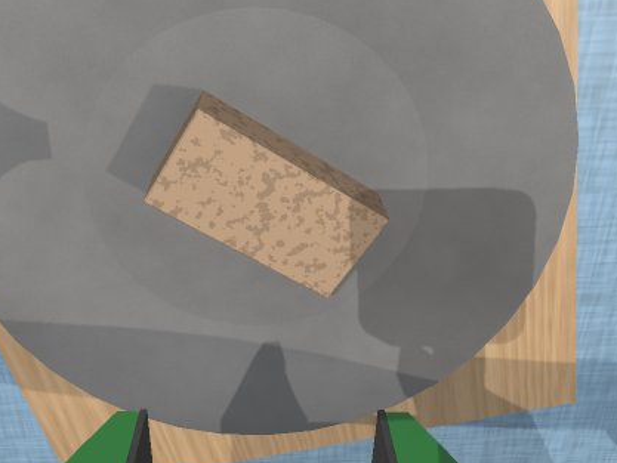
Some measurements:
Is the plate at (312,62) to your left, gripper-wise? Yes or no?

No.

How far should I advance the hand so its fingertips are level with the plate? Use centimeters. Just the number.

14.4

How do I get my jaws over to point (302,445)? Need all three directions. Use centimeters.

2.0 to the right, then 16.5 down, then 14.9 forward

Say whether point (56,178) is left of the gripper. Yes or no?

Yes.

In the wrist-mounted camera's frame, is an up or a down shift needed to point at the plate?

up

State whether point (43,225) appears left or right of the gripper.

left

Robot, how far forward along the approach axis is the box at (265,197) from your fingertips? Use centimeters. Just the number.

11.8

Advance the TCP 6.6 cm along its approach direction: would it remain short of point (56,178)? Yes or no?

Yes.

